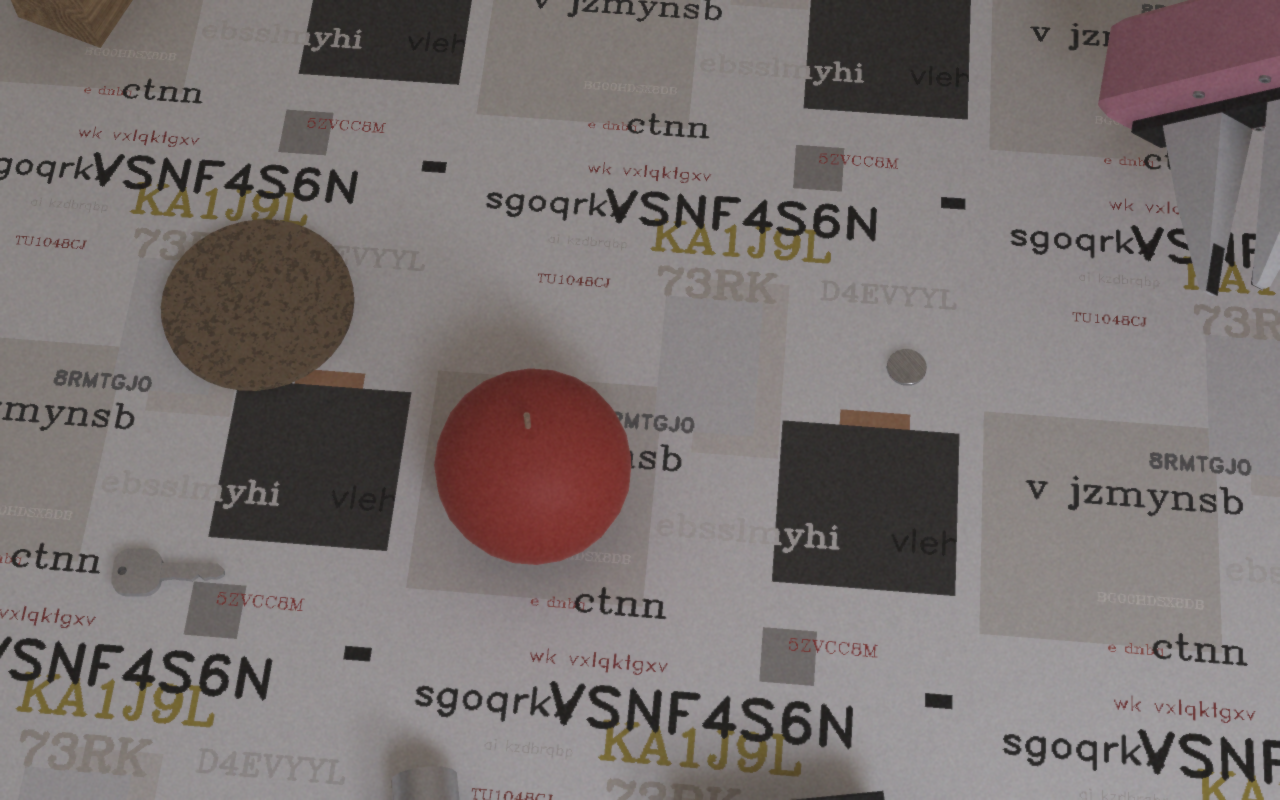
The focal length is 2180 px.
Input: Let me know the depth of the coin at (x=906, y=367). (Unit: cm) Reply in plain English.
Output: 98.6 centimeters, roughly.
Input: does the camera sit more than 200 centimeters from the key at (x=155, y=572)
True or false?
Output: false
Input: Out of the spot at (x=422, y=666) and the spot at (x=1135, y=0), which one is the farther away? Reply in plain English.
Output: The spot at (x=1135, y=0) is further.
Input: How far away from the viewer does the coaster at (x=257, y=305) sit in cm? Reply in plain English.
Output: I'd say 100.2 centimeters.
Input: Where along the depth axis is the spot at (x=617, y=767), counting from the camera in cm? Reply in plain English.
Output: The spot at (x=617, y=767) sits about 90.5 centimeters away.
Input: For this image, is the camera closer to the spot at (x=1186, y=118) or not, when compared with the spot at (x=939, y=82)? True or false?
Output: true
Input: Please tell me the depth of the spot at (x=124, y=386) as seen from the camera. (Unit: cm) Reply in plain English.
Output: It's 98.8 centimeters away.
